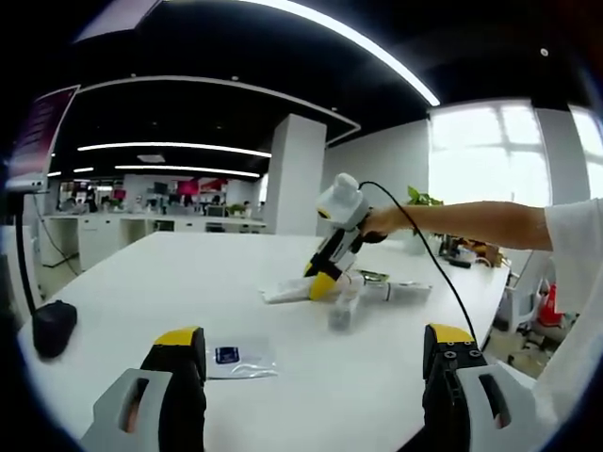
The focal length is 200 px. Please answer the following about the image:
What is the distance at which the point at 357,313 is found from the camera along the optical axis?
274 millimetres

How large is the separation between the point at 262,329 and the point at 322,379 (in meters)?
0.10

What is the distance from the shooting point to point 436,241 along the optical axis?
3.062 ft

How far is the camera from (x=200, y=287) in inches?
11.44

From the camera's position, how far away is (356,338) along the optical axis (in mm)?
207

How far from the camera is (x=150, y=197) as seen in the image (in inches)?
157.39

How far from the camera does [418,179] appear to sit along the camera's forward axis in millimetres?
2351

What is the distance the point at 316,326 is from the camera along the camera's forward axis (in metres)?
0.23

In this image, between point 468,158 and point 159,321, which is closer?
point 159,321

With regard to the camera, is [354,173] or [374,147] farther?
[354,173]

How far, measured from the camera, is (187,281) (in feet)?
1.00

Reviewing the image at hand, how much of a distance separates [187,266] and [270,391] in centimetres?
36.4

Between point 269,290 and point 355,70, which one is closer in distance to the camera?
point 269,290

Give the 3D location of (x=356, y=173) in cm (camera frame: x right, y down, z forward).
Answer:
(86.5, -118.0, 350.7)

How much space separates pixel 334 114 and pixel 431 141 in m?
1.57

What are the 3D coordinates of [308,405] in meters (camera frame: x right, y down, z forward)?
(-0.001, 0.124, 0.108)

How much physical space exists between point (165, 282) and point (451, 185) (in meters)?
2.67

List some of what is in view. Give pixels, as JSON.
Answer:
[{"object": "flat clear sachet", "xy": [237, 358]}]
